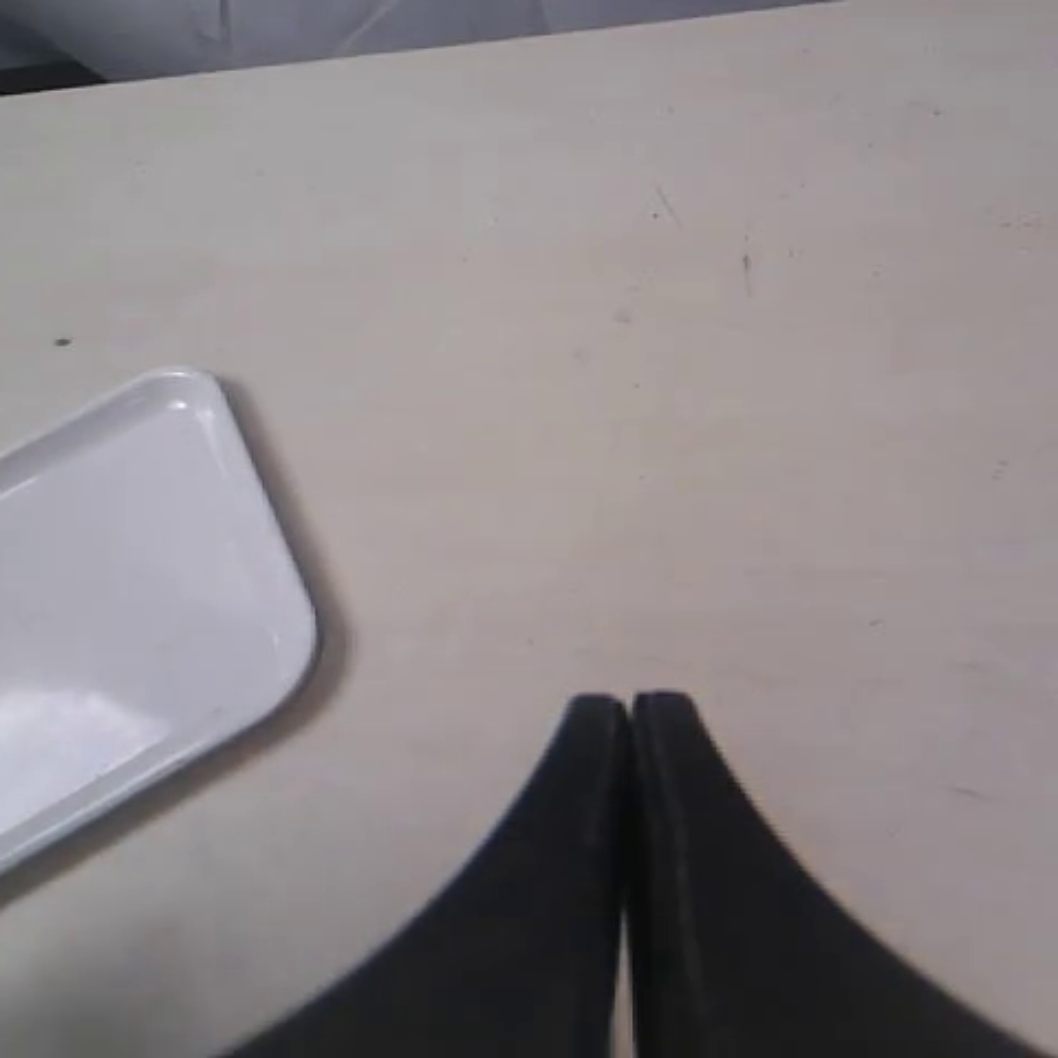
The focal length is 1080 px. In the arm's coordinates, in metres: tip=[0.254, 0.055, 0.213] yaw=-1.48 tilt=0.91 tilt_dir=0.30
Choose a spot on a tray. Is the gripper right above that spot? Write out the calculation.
Tray: pixel (91, 618)
Spot straight below the gripper: (816, 991)
Error right in the image ≈ -0.284 m
Error up in the image ≈ 0.141 m
Image right, in the arm's axes = (cos(yaw), sin(yaw)) = (cos(-1.48), sin(-1.48)) = (0.091, -0.996)
Image up, in the arm's axes = (-sin(yaw), cos(yaw)) = (0.996, 0.091)
Move = error right × image right + error up × image up = -0.284 × (0.091, -0.996) + 0.141 × (0.996, 0.091) = (0.115, 0.296) m
Goal = tip + move = (0.254, 0.055) + (0.115, 0.296) = (0.369, 0.351) m
Distance to move = √(0.115² + 0.296²) = 0.318 m
Lined up (within 0.02 m)? 0.318 ≥ 0.02, so no
